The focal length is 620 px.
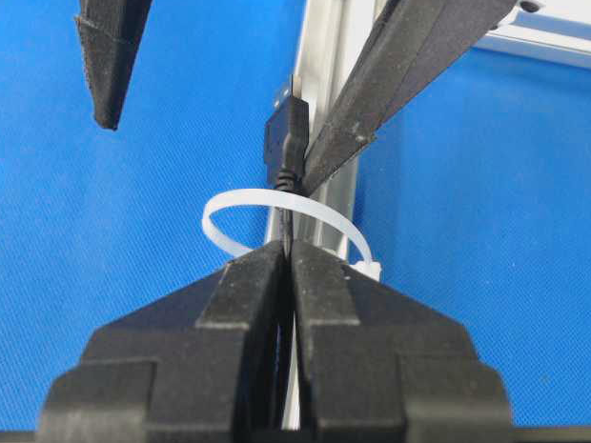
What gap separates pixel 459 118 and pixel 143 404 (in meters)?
0.232

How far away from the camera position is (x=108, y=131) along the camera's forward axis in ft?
0.839

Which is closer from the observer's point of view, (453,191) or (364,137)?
(364,137)

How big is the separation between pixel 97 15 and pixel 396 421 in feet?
0.323

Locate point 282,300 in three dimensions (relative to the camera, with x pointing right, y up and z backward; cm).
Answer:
(-0.3, -1.7, -13.6)

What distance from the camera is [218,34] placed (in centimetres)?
28.6

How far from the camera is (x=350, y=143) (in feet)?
0.465

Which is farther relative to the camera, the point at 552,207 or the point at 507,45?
the point at 507,45

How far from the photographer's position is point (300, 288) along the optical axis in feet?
0.372

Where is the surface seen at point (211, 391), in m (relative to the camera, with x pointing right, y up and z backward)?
(-0.011, -0.021, -0.077)

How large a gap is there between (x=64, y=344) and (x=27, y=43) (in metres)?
0.140

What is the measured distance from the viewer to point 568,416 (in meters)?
0.222

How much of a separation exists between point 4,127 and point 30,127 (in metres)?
0.010

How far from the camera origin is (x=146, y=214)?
0.240m

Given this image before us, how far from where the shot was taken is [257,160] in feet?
0.842

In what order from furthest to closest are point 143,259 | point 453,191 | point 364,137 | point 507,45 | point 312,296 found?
point 507,45, point 453,191, point 143,259, point 364,137, point 312,296

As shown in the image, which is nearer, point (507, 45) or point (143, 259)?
point (143, 259)

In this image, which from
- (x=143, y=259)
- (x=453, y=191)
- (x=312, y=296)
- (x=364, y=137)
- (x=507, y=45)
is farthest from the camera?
(x=507, y=45)

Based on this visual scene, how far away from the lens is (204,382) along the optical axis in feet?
0.257

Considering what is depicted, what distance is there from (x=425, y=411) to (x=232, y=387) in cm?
2.4

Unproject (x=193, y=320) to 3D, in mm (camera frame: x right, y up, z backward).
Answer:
(-16, -16, -97)

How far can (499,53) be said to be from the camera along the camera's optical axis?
297mm

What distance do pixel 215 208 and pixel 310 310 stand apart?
6.7cm
